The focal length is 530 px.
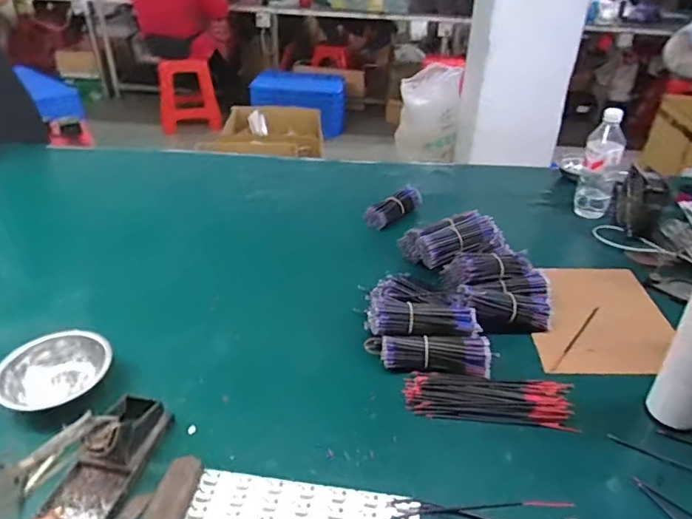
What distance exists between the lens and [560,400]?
0.673m

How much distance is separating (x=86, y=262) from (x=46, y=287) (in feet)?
0.368

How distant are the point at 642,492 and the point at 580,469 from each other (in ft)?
0.223

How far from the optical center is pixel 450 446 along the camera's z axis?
24.81 inches

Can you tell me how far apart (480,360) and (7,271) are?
1.171 metres

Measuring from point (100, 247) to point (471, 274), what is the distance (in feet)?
3.154

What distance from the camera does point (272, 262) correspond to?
4.110ft

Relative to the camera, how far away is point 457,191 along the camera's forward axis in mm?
1257

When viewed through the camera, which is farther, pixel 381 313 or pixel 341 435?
pixel 381 313

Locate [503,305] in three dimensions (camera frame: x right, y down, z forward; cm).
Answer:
(23.3, 6.8, 77.3)

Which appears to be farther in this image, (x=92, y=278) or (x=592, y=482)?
(x=92, y=278)

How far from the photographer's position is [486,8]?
200.8 centimetres

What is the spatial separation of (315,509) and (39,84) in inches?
99.15

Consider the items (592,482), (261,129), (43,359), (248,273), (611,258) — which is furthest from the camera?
(261,129)

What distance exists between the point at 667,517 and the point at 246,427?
0.486m

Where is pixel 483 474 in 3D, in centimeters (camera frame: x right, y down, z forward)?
(16.0, 24.9, 60.8)

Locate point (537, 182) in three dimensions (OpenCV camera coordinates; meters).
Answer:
(0.437, -0.176, 1.181)

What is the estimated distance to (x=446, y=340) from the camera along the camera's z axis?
2.375 ft

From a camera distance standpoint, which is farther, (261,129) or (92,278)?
(261,129)

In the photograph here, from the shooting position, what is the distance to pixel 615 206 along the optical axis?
106.8 cm

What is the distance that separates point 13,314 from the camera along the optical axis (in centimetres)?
133.5

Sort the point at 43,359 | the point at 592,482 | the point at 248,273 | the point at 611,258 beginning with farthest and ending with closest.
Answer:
the point at 248,273 → the point at 611,258 → the point at 43,359 → the point at 592,482

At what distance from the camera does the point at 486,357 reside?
0.712 meters
